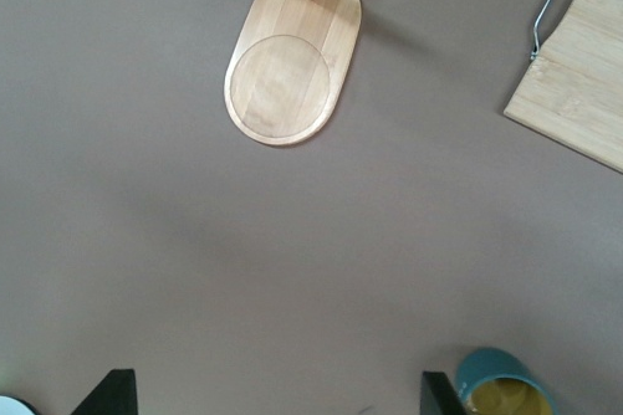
* **the cup seen at (x=501, y=396) lateral side relative to the gripper:** right
* **the cup seen at (x=501, y=396) forward distance from tips along the tool axis (meters):** 0.32
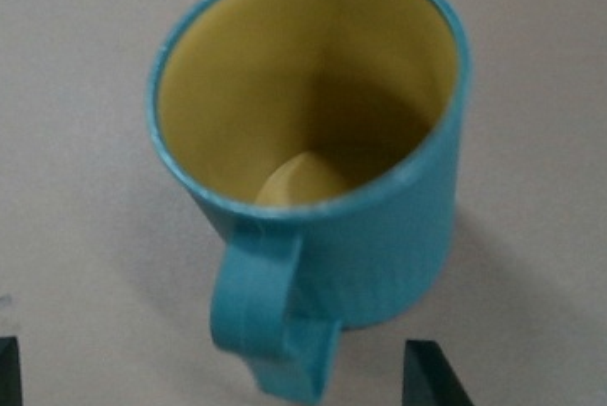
* **the teal cup seen at (x=305, y=106) lateral side relative to the gripper:** right
* **the teal cup seen at (x=305, y=106) forward distance from tips along the tool axis (meters):** 0.07
